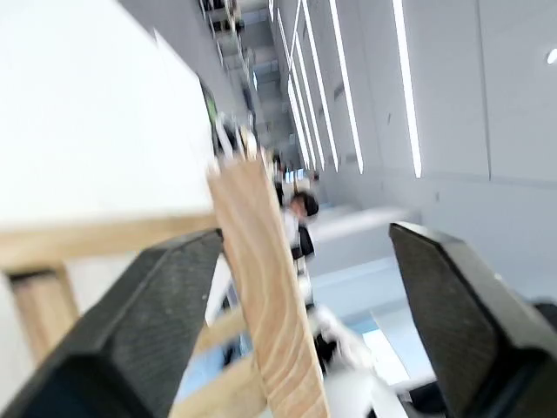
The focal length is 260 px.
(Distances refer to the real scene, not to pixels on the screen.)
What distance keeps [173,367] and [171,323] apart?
0.01 metres

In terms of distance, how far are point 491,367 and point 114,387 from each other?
76mm

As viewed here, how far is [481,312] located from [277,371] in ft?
0.39

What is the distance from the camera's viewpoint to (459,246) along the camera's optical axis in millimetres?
68

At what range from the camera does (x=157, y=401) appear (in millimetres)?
66

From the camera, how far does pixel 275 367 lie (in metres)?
0.14

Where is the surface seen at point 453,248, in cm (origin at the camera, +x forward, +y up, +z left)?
(6.8, -0.7, -4.2)

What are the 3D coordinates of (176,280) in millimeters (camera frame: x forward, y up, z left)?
(71, -15, 30)

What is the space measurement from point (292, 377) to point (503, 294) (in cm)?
12.0

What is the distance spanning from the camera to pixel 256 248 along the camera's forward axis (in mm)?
129

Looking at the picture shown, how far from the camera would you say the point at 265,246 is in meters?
0.13

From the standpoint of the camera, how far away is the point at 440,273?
0.222ft

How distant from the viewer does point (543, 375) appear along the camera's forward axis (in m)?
0.04

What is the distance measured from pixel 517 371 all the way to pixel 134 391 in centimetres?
7.7

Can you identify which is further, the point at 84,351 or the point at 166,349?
the point at 166,349

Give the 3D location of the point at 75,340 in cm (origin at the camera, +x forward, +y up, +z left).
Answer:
(4.9, -2.2, 3.9)

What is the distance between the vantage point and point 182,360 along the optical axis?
0.08m

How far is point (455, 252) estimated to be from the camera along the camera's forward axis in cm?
6.6
